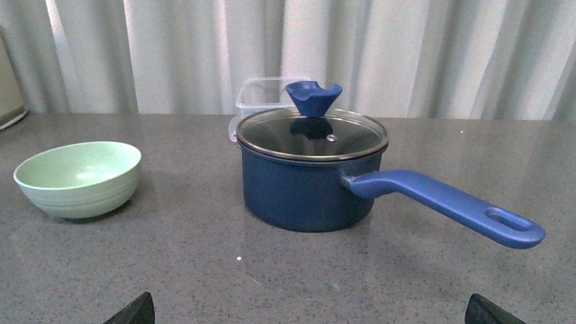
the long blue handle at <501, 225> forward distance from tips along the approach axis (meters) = 0.14
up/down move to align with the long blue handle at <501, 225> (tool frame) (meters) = 0.06 down
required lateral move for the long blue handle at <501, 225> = right
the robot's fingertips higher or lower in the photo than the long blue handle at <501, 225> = lower
